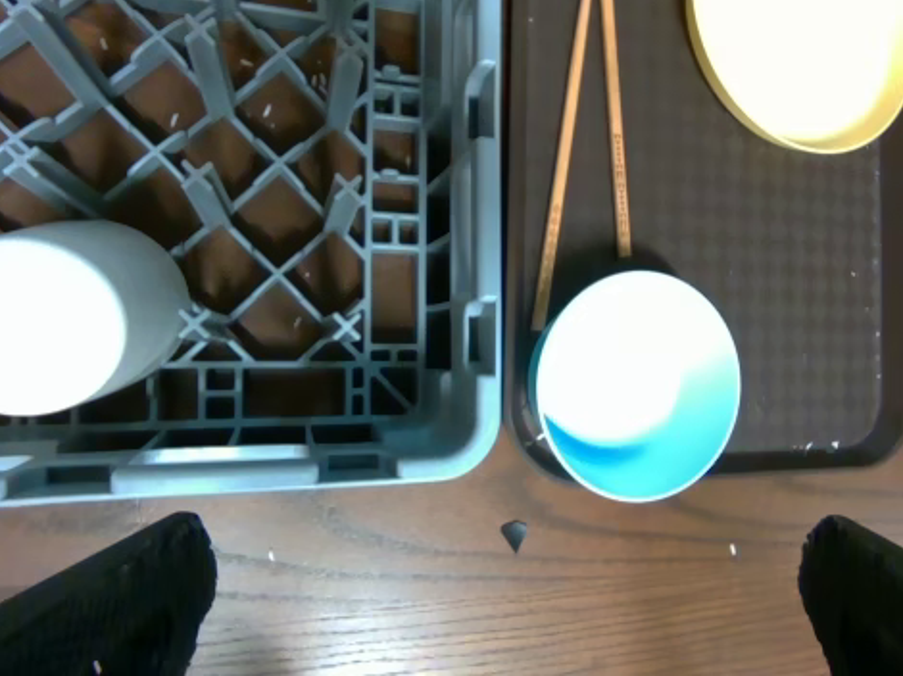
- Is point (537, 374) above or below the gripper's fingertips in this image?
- Point (537, 374) appears above the gripper's fingertips in the image.
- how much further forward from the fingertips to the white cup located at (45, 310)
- Moving straight along its axis, the tool tip reaches the level of the white cup located at (45, 310) after 10.4 cm.
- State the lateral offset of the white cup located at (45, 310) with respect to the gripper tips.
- The side offset from the fingertips to the white cup located at (45, 310) works out to 14.1 cm to the left.
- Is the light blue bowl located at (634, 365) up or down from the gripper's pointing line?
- For pointing at the light blue bowl located at (634, 365), the required vertical shift in the tool frame is down.
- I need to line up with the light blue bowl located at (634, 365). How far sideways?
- With respect to the gripper tips, the lateral displacement of the light blue bowl located at (634, 365) is 7.9 cm to the right.
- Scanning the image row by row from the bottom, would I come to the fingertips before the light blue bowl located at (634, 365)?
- Yes.
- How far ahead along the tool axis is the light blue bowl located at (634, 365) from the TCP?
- Measured along the approach axis, the fingertips are short of the light blue bowl located at (634, 365) by 24.8 cm.
